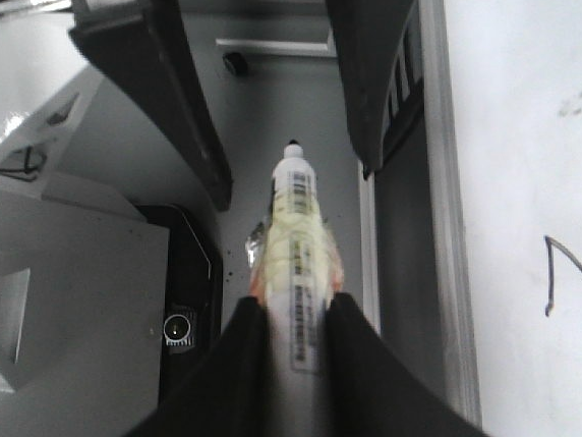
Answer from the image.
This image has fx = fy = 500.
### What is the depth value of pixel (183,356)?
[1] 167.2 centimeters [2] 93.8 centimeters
2

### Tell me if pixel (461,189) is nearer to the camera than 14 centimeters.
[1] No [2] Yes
1

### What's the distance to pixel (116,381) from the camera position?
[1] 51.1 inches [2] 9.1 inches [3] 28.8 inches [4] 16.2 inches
3

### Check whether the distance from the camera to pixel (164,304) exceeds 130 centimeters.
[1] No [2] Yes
1

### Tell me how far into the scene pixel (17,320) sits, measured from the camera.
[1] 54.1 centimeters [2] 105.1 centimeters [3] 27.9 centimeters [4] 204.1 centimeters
1

